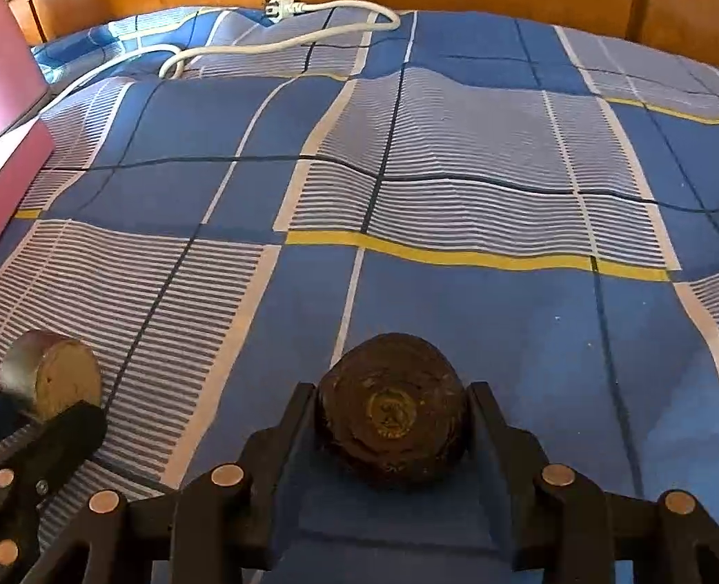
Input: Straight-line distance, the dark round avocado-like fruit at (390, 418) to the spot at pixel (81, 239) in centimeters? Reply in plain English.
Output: It's about 18.6 centimetres.
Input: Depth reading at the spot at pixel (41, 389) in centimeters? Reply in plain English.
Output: 10.4 centimetres or so.
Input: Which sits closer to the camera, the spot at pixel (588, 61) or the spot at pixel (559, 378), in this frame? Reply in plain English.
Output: It looks like the spot at pixel (559, 378) is nearer.
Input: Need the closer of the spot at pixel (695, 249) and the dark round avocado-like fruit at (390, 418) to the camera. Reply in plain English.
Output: Closer: the dark round avocado-like fruit at (390, 418)
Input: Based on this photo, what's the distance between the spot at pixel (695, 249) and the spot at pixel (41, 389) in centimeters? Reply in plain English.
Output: About 25.6 centimetres.
